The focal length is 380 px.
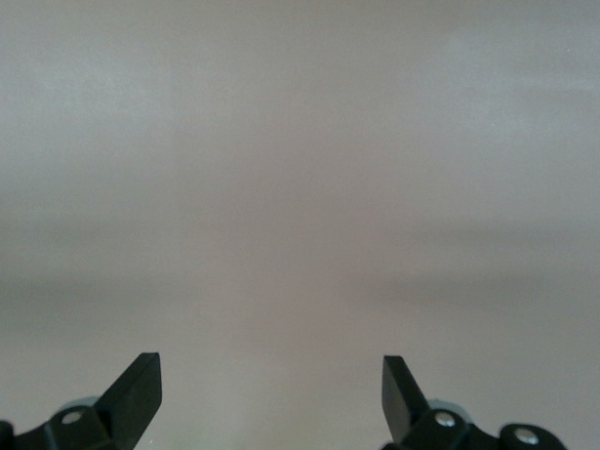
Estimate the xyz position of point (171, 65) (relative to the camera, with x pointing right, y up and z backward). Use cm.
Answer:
(-16.8, 20.7, -49.1)

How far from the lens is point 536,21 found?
47.4 centimetres

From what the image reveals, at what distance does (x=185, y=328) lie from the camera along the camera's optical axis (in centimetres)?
56.4

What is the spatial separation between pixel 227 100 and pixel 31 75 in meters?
0.261

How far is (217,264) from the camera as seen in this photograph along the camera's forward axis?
54.3cm

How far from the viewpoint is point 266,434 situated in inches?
23.58

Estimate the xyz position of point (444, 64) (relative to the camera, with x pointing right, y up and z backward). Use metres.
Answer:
(0.187, 0.207, -0.486)

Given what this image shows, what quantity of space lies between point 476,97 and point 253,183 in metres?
0.317

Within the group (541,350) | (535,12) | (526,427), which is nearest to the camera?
(526,427)

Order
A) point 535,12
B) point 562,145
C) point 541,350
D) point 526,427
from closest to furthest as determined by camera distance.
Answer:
point 526,427 → point 535,12 → point 562,145 → point 541,350

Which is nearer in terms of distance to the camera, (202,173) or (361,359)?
(202,173)

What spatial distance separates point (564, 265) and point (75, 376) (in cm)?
75.3

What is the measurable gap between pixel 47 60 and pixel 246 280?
1.292 ft

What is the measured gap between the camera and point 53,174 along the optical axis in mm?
520

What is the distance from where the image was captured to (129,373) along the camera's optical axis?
0.429ft

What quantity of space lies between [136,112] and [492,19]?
1.563ft

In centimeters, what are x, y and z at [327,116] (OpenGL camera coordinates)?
(3.6, 14.4, -50.1)

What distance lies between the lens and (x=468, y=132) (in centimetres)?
50.2

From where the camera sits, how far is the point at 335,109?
0.499 metres

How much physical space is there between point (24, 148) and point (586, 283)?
81.7 cm

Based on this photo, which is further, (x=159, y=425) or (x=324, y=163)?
(x=159, y=425)

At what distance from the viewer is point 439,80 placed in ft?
1.607

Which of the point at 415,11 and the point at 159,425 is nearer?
the point at 415,11
